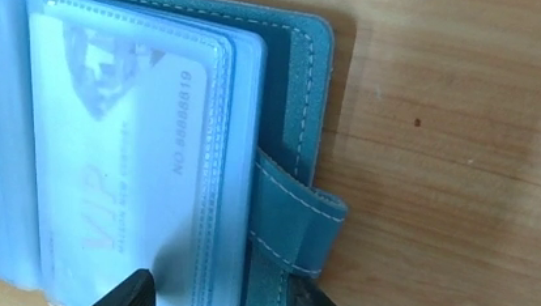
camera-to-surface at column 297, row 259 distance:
0.136 metres
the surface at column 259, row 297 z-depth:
0.147 metres
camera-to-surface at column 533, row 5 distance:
0.111 metres
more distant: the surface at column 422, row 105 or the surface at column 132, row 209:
the surface at column 132, row 209
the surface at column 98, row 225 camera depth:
0.153 metres
